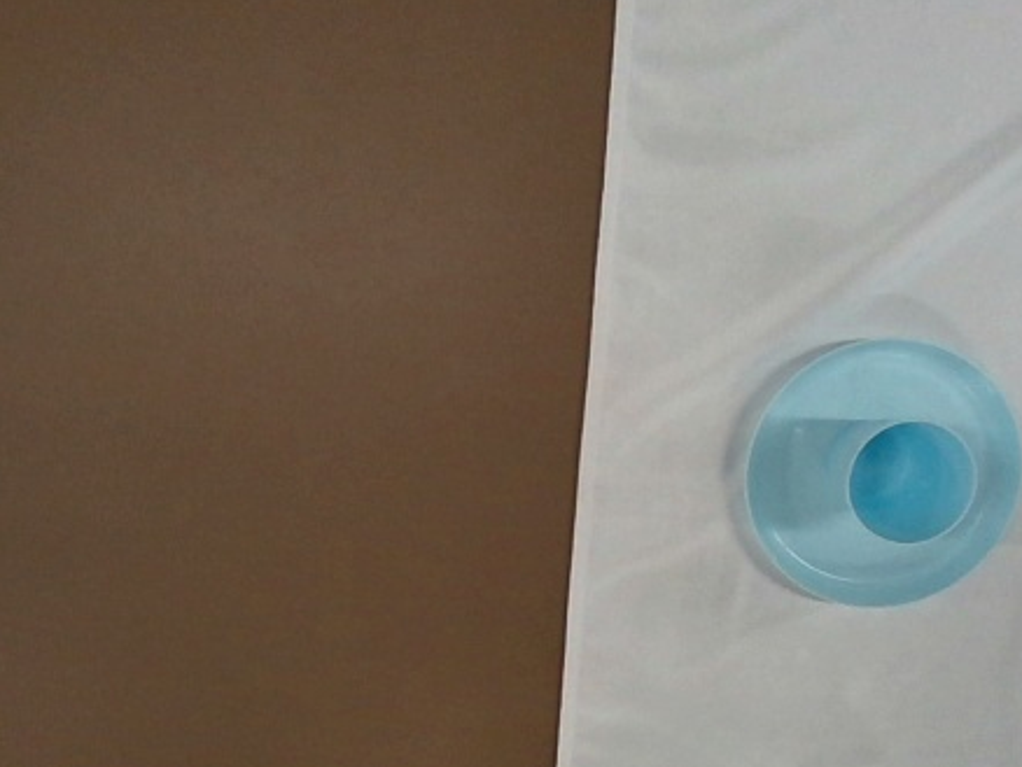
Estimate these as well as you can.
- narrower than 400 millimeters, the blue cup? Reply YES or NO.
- YES
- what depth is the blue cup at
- About 609 millimeters.
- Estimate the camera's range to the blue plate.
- Roughly 623 millimeters.
